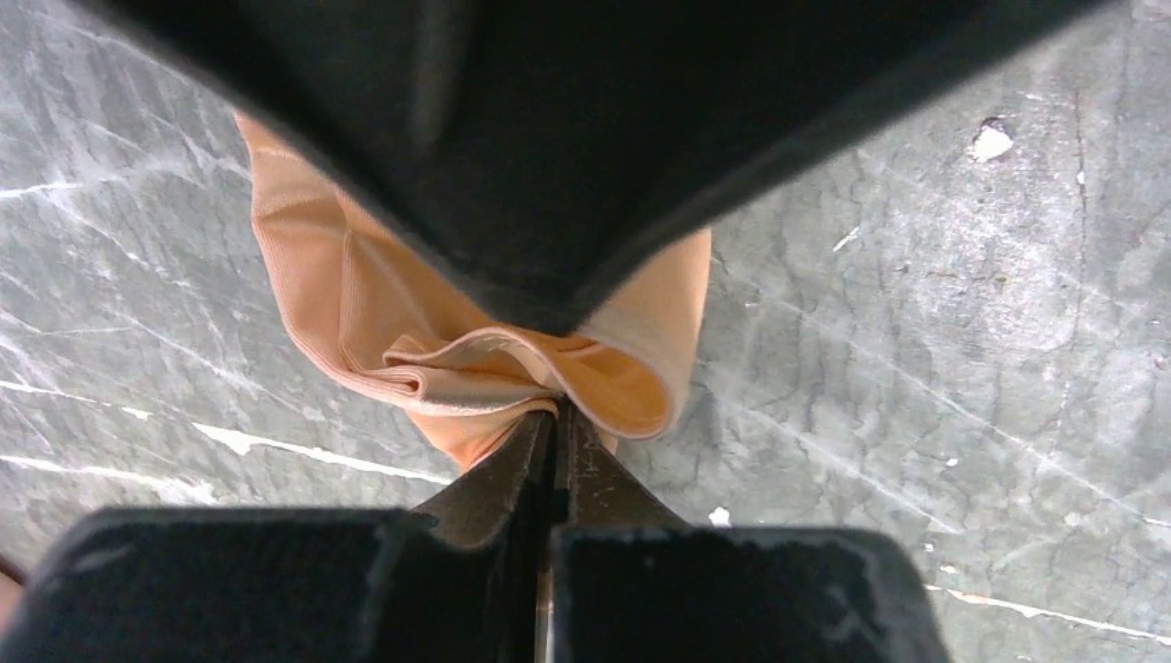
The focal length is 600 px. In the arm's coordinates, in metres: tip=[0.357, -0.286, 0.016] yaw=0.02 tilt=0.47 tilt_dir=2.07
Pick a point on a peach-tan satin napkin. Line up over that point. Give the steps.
Peach-tan satin napkin: at (384, 325)
Spot straight below the gripper: (570, 383)
Offset right in the image ≈ -0.034 m
Offset up in the image ≈ 0.026 m
Image right, in the arm's axes = (cos(yaw), sin(yaw)) = (cos(0.02), sin(0.02)) = (1.000, 0.020)
Image up, in the arm's axes = (-sin(yaw), cos(yaw)) = (-0.020, 1.000)
Move = offset right × image right + offset up × image up = -0.034 × (1.000, 0.020) + 0.026 × (-0.020, 1.000) = (-0.035, 0.025) m
Target = tip + move = (0.357, -0.286) + (-0.035, 0.025) = (0.322, -0.261) m
Distance to move = √((-0.035)² + 0.025²) = 0.043 m
Lined up to begin with (within 0.02 m)? 0.043 ≥ 0.02, so no
